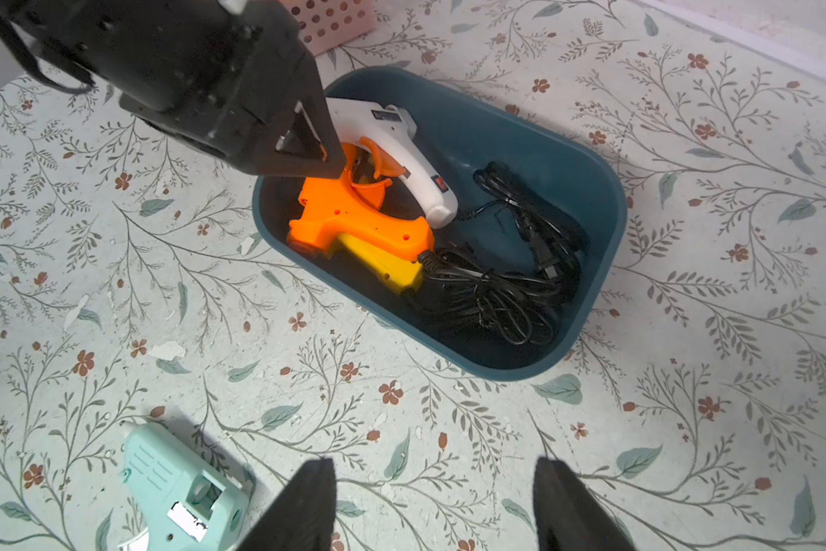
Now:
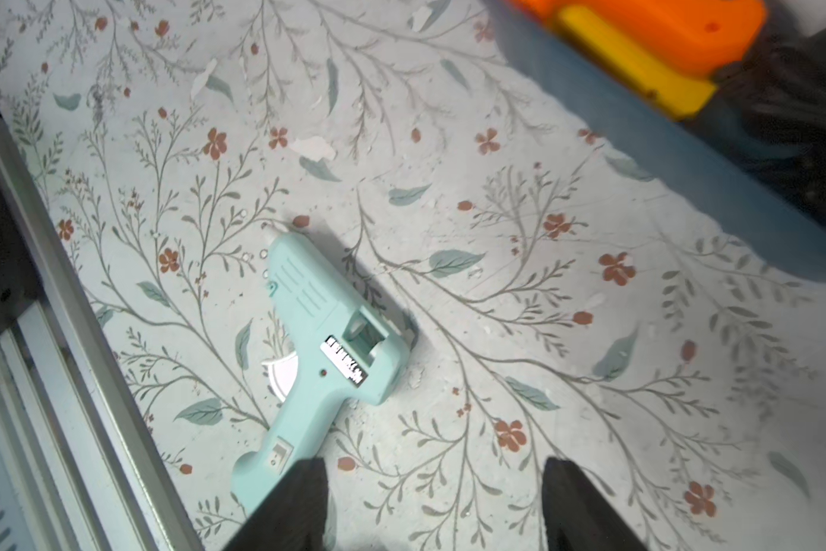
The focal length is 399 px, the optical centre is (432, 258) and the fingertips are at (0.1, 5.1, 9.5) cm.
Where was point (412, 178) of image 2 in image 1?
[245, 358]
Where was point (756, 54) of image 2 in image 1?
[436, 246]
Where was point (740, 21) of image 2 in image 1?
[419, 231]
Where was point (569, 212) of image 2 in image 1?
[356, 360]
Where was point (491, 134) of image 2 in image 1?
[300, 316]
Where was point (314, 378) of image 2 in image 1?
[162, 545]
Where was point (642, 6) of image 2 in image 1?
[369, 233]
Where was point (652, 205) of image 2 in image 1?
[406, 344]
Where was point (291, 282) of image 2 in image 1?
[143, 465]
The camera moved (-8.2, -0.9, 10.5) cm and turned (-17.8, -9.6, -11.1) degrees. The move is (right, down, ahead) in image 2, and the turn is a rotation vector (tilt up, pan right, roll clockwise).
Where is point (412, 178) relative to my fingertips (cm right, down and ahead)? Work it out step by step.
In image 1: (245, 358)
Lens distortion: small
Corrected for the turn = (245, 358) rotated by (17.8, 9.6, 11.1) degrees = (321, 202)
Disparity in x = 321 - 412 = -91 px
Pixels from centre = 321 - 432 = -111 px
Depth = (focal length · move right - pixels from centre · move ahead) / disparity = (399 · (-8.2) - (-111) · 10.5) / (-91) = (-3271.8 - (-1165.5)) / (-91) = -2106.3 / (-91) = 23.1 cm
Right of the camera ≈ -1.2 cm
Down from the camera ≈ -4.3 cm
From the fingertips = (right, down, depth) - fingertips = (-1.2, -4.3, 23.1) - (0.1, 5.1, 9.5) = (-1.3, -9.4, 13.6) cm
Between the fingers? no
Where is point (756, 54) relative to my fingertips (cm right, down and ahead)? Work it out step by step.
In image 1: (436, 246)
Lens distortion: small
Corrected for the turn = (436, 246) rotated by (17.8, 9.6, 11.1) degrees = (521, 124)
Disparity in x = 521 - 756 = -235 px
Pixels from centre = 521 - 432 = 89 px
Depth = (focal length · move right - pixels from centre · move ahead) / disparity = (399 · (-8.2) - 89 · 10.5) / (-235) = (-3271.8 - 934.5) / (-235) = -4206.3 / (-235) = 17.9 cm
Right of the camera ≈ 14.6 cm
Down from the camera ≈ -8.5 cm
From the fingertips = (right, down, depth) - fingertips = (14.6, -8.5, 17.9) - (0.1, 5.1, 9.5) = (14.5, -13.6, 8.4) cm
Between the fingers? no
